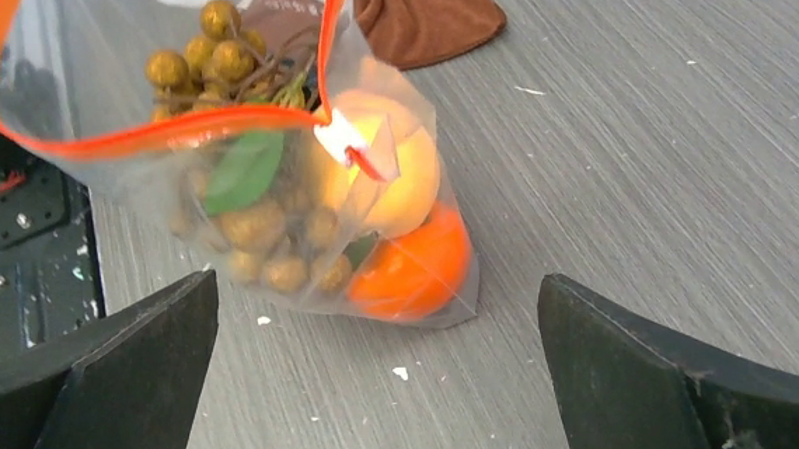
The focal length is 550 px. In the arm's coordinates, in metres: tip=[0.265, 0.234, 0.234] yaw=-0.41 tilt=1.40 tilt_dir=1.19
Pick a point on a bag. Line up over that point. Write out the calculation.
Bag: pixel (177, 7)
Spot straight below the gripper: (437, 425)
Gap right in the image ≈ -0.113 m
Gap up in the image ≈ 0.177 m
Image right, in the arm's axes = (cos(yaw), sin(yaw)) = (cos(-0.41), sin(-0.41)) = (0.917, -0.399)
Image up, in the arm's axes = (-sin(yaw), cos(yaw)) = (0.399, 0.917)
Move = gap right * image right + gap up * image up = -0.113 * (0.917, -0.399) + 0.177 * (0.399, 0.917) = (-0.033, 0.207) m
Goal = tip + move = (0.265, 0.234) + (-0.033, 0.207) = (0.232, 0.441) m
Length of the move = sqrt((-0.033)^2 + 0.207^2) = 0.210 m
Lined up to begin with (within 0.02 m)? 0.210 >= 0.02, so no
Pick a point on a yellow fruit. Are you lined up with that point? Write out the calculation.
Yellow fruit: pixel (401, 208)
Spot straight below the gripper: (437, 425)
Gap right in the image ≈ -0.006 m
Gap up in the image ≈ 0.087 m
Image right, in the arm's axes = (cos(yaw), sin(yaw)) = (cos(-0.41), sin(-0.41)) = (0.917, -0.399)
Image up, in the arm's axes = (-sin(yaw), cos(yaw)) = (0.399, 0.917)
Move = gap right * image right + gap up * image up = -0.006 * (0.917, -0.399) + 0.087 * (0.399, 0.917) = (0.029, 0.082) m
Goal = tip + move = (0.265, 0.234) + (0.029, 0.082) = (0.294, 0.316) m
Length of the move = sqrt(0.029^2 + 0.082^2) = 0.087 m
Lined up (within 0.02 m)? 0.087 >= 0.02, so no
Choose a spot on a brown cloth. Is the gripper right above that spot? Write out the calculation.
Brown cloth: pixel (424, 14)
Spot straight below the gripper: (437, 425)
Gap right in the image ≈ 0.006 m (measured in the arm's xy plane; from this camera angle, the point appears left of the landing spot)
Gap up in the image ≈ 0.344 m
Image right, in the arm's axes = (cos(yaw), sin(yaw)) = (cos(-0.41), sin(-0.41)) = (0.917, -0.399)
Image up, in the arm's axes = (-sin(yaw), cos(yaw)) = (0.399, 0.917)
Move = gap right * image right + gap up * image up = 0.006 * (0.917, -0.399) + 0.344 * (0.399, 0.917) = (0.143, 0.313) m
Goal = tip + move = (0.265, 0.234) + (0.143, 0.313) = (0.408, 0.547) m
Length of the move = sqrt(0.143^2 + 0.313^2) = 0.344 m
Lined up (within 0.02 m)? 0.344 >= 0.02, so no
